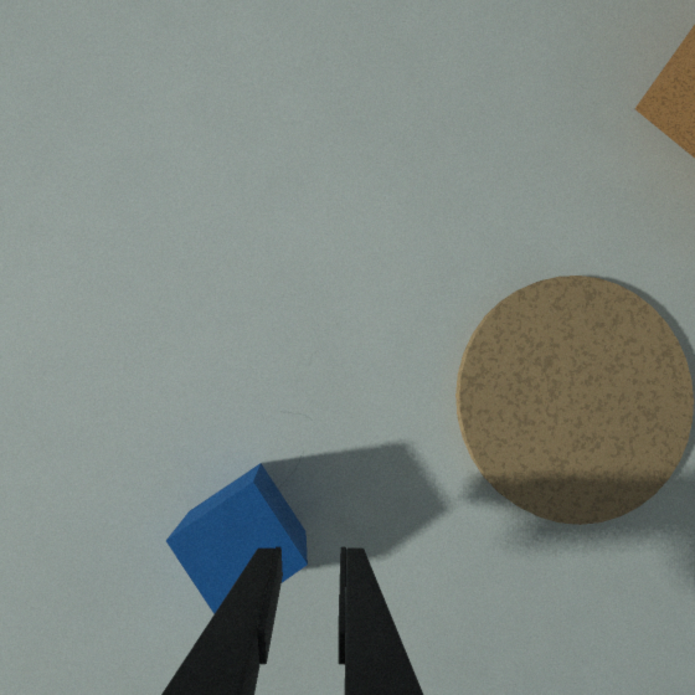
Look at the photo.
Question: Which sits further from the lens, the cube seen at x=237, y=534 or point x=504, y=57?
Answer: point x=504, y=57

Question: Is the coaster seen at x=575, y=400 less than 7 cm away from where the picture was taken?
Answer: nope

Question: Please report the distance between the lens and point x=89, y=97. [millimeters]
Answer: 156 mm

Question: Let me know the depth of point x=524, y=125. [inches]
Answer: 6.8 in

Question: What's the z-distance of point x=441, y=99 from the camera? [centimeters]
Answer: 16.9 cm

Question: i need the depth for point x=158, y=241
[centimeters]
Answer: 15.6 cm

